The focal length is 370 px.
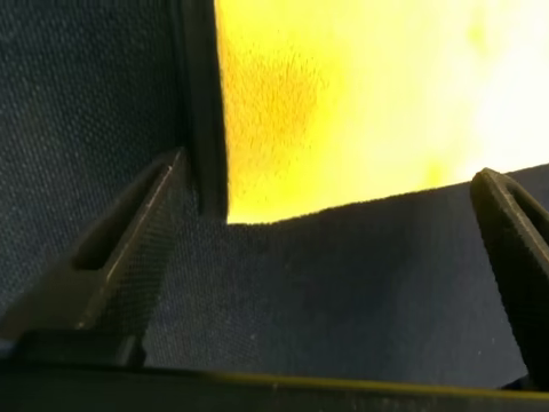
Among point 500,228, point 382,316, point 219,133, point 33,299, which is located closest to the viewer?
point 33,299

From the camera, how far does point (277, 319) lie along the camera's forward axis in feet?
0.527

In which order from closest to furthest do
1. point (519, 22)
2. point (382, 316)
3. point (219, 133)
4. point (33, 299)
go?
point (33, 299), point (219, 133), point (519, 22), point (382, 316)

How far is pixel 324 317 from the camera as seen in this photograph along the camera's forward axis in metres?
0.172

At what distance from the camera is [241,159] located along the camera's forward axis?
0.127 meters

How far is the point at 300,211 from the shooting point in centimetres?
14.2

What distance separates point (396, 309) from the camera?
191mm

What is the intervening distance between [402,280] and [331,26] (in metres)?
0.125

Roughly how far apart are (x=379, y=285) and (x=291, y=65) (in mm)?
112

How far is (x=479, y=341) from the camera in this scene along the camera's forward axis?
0.779 feet

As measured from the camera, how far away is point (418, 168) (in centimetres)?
15.2

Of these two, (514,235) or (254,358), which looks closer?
(514,235)

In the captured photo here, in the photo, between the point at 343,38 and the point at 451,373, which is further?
the point at 451,373

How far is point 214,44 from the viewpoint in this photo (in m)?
0.112

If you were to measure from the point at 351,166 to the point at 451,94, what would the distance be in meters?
0.052

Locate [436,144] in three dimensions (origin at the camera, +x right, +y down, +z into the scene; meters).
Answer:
(0.068, -0.026, 0.152)

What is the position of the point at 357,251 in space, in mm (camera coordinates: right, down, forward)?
(37, 20, 165)

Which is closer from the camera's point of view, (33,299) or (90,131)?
(33,299)

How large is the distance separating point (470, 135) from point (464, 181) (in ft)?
0.069

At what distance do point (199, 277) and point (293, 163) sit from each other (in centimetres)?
5.5

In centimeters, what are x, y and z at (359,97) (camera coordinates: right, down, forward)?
(3.1, -3.9, 13.3)

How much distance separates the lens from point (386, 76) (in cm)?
13.3
